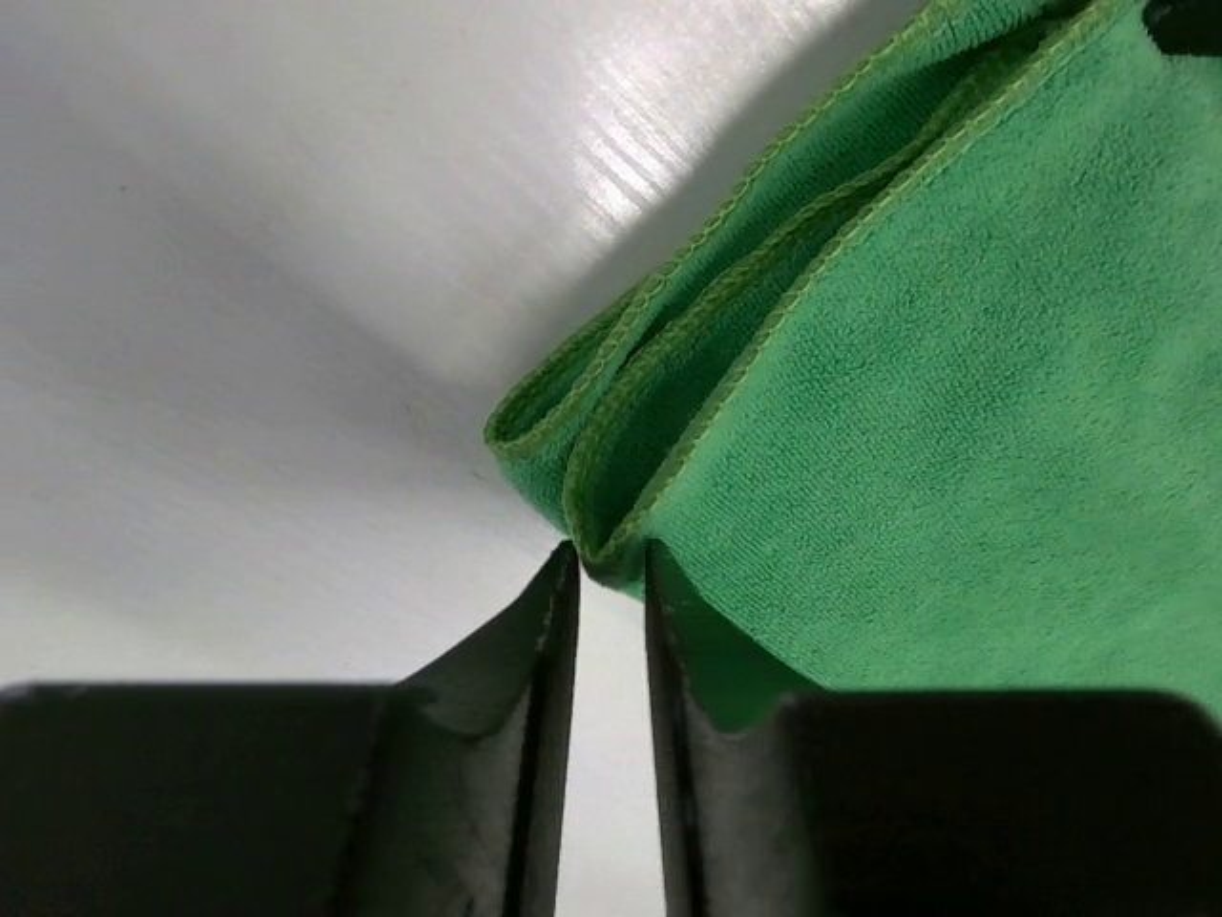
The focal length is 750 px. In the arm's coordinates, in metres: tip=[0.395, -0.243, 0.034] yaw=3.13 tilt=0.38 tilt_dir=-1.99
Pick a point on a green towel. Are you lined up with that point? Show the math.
Green towel: at (898, 363)
Where the gripper would land: (606, 546)
Offset right in the image ~ 0.062 m
Offset up in the image ~ 0.032 m
Image right, in the arm's axes = (cos(yaw), sin(yaw)) = (cos(3.13), sin(3.13)) = (-1.000, 0.012)
Image up, in the arm's axes = (-sin(yaw), cos(yaw)) = (-0.012, -1.000)
Move = offset right * image right + offset up * image up = 0.062 * (-1.000, 0.012) + 0.032 * (-0.012, -1.000) = (-0.062, -0.031) m
New position = tip + move = (0.395, -0.243) + (-0.062, -0.031) = (0.333, -0.274) m
Length of the move = sqrt((-0.062)**2 + (-0.031)**2) = 0.069 m
Lined up (within 0.02 m)? 0.069 >= 0.02, so no
